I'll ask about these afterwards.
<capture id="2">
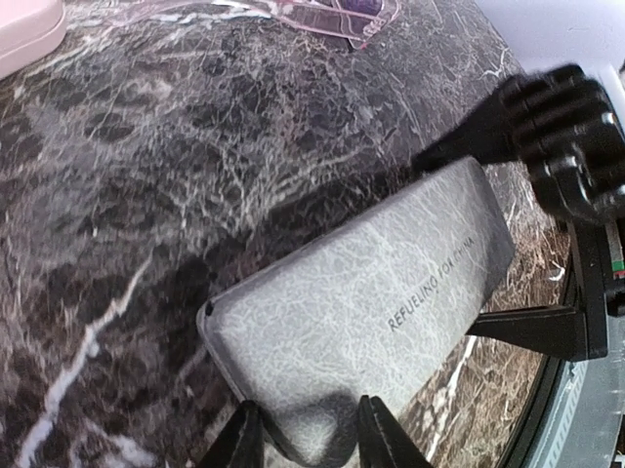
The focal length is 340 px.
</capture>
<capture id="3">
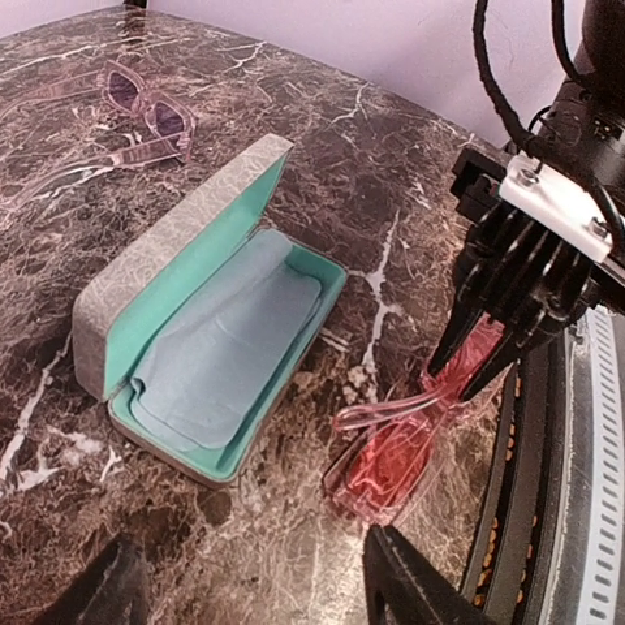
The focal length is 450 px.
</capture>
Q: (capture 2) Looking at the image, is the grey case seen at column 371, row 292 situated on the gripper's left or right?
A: The answer is right.
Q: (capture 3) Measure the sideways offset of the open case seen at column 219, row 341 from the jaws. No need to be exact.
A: Probably 2 cm left.
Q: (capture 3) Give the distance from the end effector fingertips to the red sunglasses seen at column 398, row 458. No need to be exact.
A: Roughly 15 cm.
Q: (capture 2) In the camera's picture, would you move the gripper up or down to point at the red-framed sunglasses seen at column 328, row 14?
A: That's a move up.
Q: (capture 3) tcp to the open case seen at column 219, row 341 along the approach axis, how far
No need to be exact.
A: The open case seen at column 219, row 341 is 15 cm ahead.
